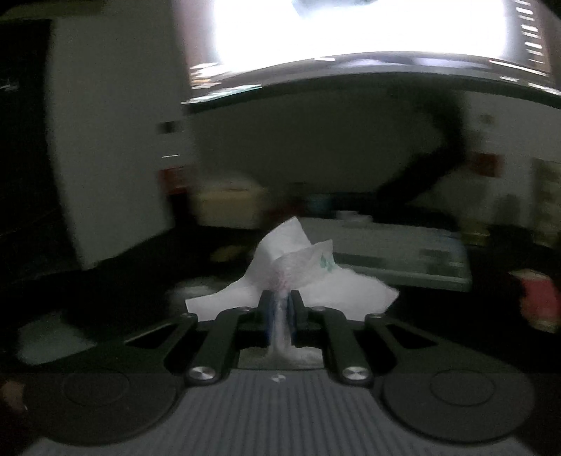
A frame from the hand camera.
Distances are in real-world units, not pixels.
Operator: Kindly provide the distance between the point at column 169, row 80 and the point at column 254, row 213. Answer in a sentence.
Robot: The estimated distance from the point at column 254, row 213 to the point at column 169, row 80 is 54.9 cm.
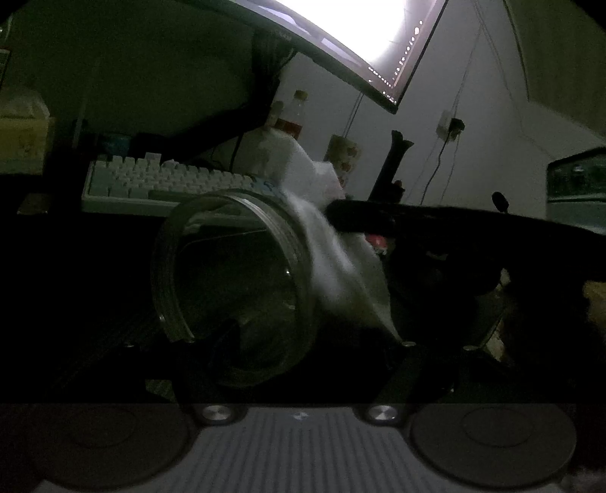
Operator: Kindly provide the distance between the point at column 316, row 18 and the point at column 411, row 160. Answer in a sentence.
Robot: The estimated distance from the point at column 411, row 160 to the point at column 316, row 18 is 86.6 cm.
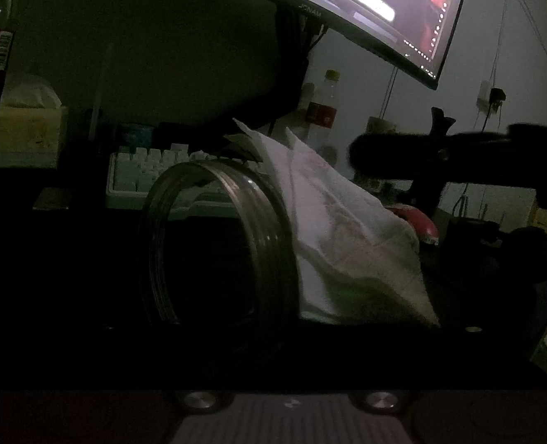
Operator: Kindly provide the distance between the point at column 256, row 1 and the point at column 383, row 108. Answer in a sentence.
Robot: The estimated distance from the point at column 383, row 108 to the point at column 256, row 1 is 44.7 cm.
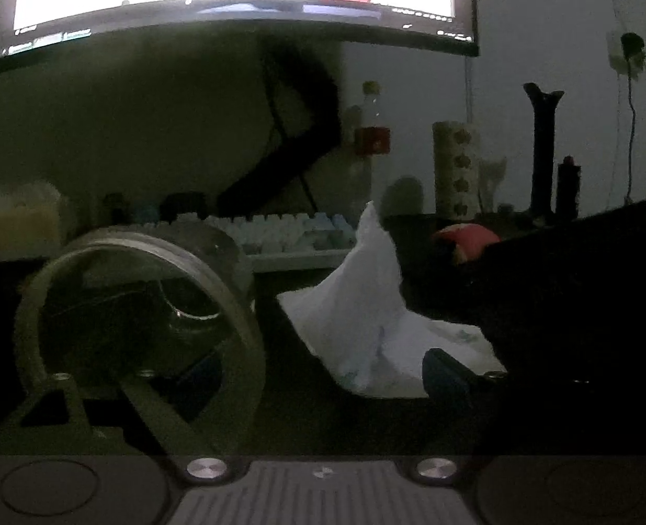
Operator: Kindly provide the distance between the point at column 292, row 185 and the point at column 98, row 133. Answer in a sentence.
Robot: The estimated distance from the point at column 98, row 133 to the point at column 292, row 185 is 35.1 cm.
